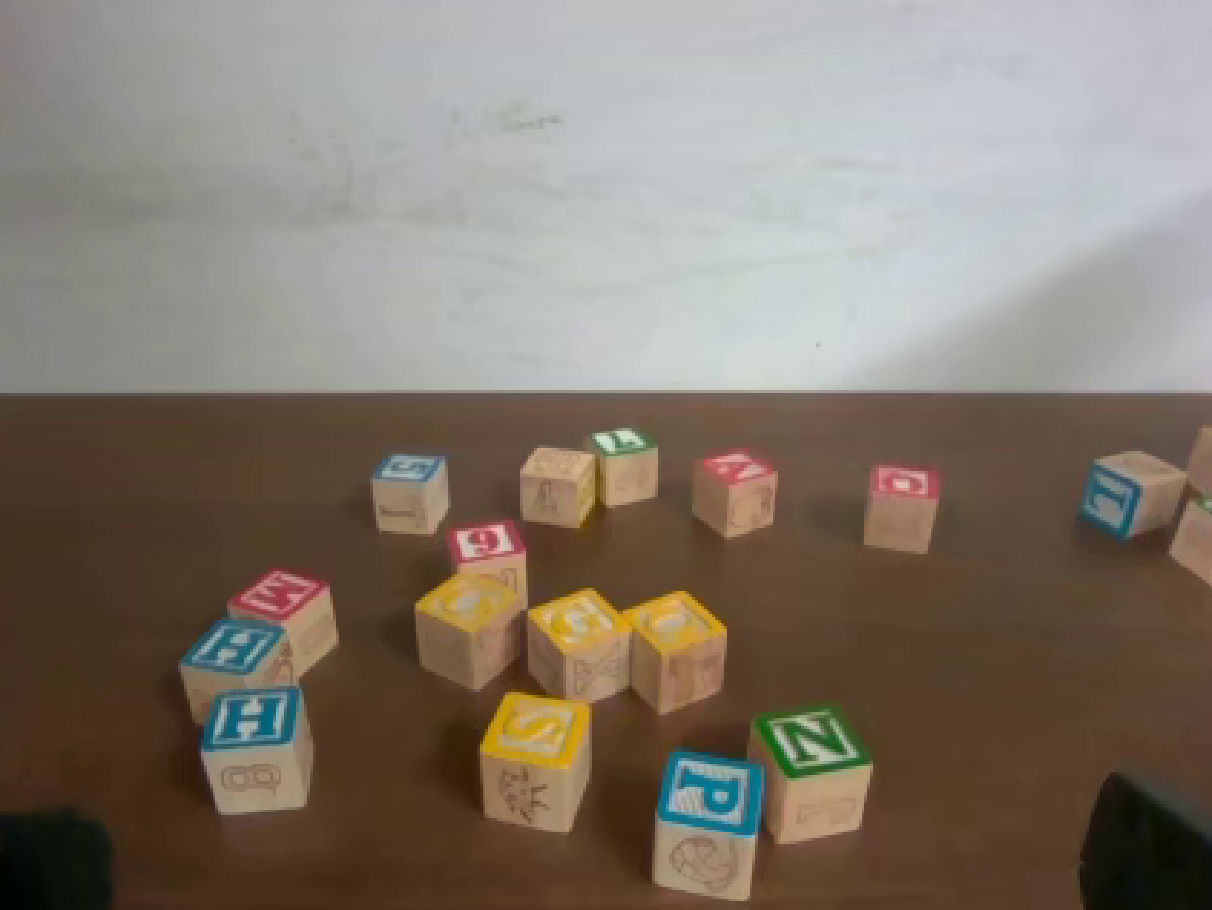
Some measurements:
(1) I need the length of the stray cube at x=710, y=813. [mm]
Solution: 41 millimeters
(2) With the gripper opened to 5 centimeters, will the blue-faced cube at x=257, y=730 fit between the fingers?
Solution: Yes
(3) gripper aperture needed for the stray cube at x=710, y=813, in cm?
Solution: 2.8 centimeters
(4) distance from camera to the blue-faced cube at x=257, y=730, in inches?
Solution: 12.1 inches
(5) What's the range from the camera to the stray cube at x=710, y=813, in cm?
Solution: 27.7 centimeters
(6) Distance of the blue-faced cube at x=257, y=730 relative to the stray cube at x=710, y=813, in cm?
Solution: 14.9 centimeters
